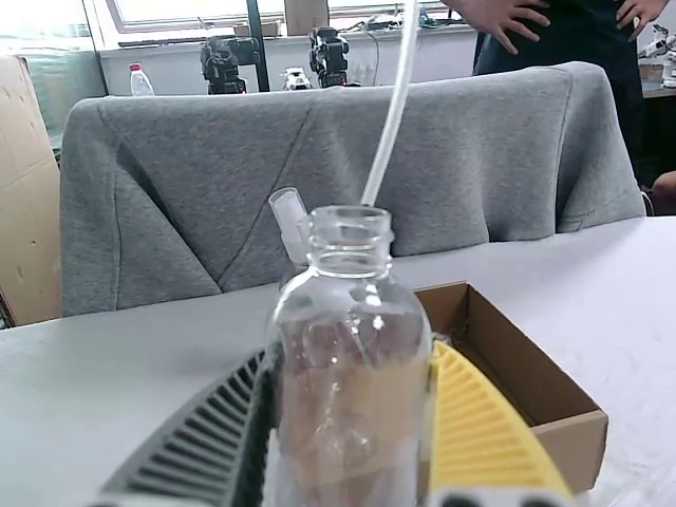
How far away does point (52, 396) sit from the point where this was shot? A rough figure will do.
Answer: 35 centimeters.
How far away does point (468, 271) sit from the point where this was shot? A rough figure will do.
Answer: 47 centimeters.
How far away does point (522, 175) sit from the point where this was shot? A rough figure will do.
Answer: 45 centimeters.
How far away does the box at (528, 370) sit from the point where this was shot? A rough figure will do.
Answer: 29 centimeters.
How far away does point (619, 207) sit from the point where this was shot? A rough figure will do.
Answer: 49 centimeters.
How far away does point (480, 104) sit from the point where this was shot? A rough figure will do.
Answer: 40 centimeters.
